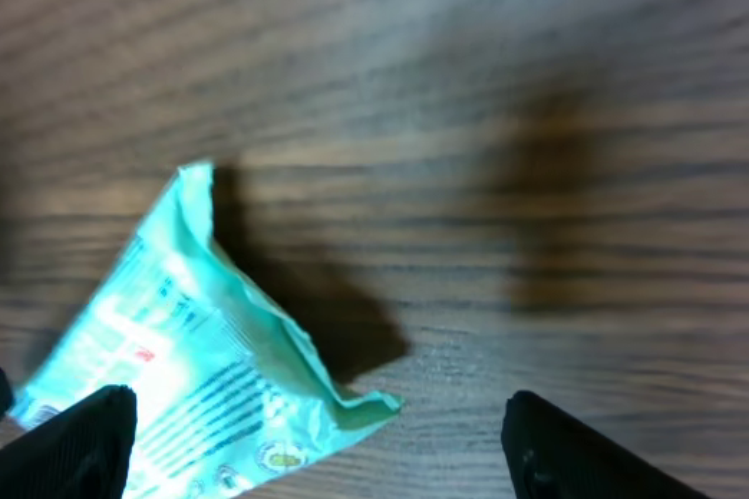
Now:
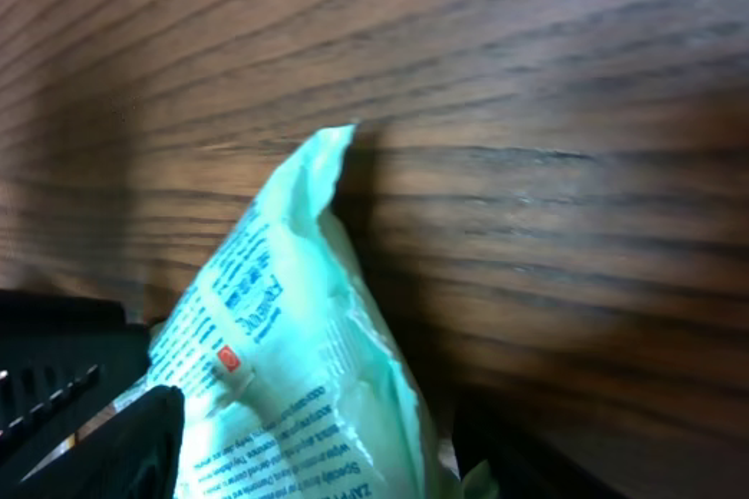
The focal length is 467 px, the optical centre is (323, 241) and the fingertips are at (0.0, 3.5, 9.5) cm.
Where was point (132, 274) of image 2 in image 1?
[21, 295]
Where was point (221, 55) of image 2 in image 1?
[82, 100]
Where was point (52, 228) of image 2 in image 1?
out of view
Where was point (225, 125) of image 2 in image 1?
[95, 159]
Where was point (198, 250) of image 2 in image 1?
[86, 264]
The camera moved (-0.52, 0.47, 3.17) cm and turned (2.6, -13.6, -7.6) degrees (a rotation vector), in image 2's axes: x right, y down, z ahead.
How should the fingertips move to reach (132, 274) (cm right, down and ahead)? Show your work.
Same point in image 1: (21, 295)
Lens distortion: small, but there's too little parallax to triangulate reliably
Depth ≈ 15.1 cm
Right of the camera = (x - centre x) × depth / focal length = (132 - 323) × 15.1 / 467 = -6.2 cm
Down from the camera = (y - centre y) × depth / focal length = (274 - 241) × 15.1 / 467 = 1.1 cm
Offset = (right, down, depth) - fingertips = (-6.2, 1.1, 15.1) - (0.0, 3.5, 9.5) = (-6.2, -2.4, 5.6) cm
Would closing now pinch that exact spot? no
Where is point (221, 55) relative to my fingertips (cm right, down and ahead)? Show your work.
Same point in image 1: (82, 100)
Lens distortion: small
With the camera's turn undone = (82, 100) rotated by (-2.6, 13.6, 7.6) degrees = (228, 112)
Shift in y = 112 - 55 = 57 px
Pixels from centre = 112 - 241 = -129 px
Depth = (focal length × move down - pixels from centre × move ahead) / shift = (467 × 0.47 - (-129) × 3.17) / 57 = (219.49 - (-408.93)) / 57 = 628.42 / 57 = 11.0 cm
Right of the camera = (x - centre x) × depth / focal length = (221 - 323) × 11.0 / 467 = -2.4 cm
Down from the camera = (y - centre y) × depth / focal length = (55 - 241) × 11.0 / 467 = -4.4 cm
Offset = (right, down, depth) - fingertips = (-2.4, -4.4, 11.0) - (0.0, 3.5, 9.5) = (-2.4, -7.9, 1.5) cm
Would closing now pinch that exact spot? no
